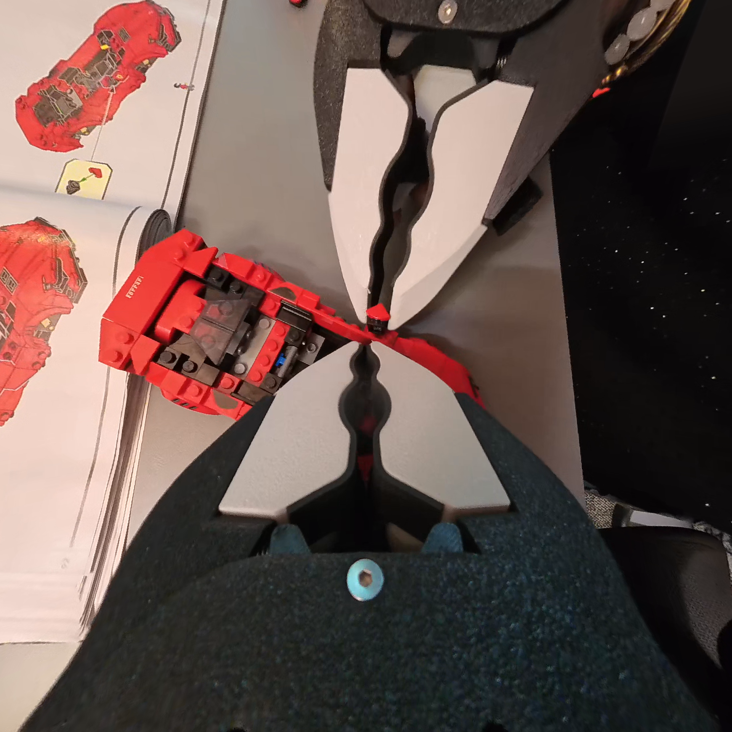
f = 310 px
farther from viewpoint pixel (x=248, y=48) vs pixel (x=61, y=166)	pixel (x=248, y=48)
range to pixel (x=500, y=12)	9 cm
pixel (x=432, y=61) or pixel (x=131, y=175) in front	pixel (x=432, y=61)
line length pixel (x=445, y=490) to pixel (x=248, y=48)	27 cm
pixel (x=500, y=12) to pixel (x=432, y=61) straight line	3 cm
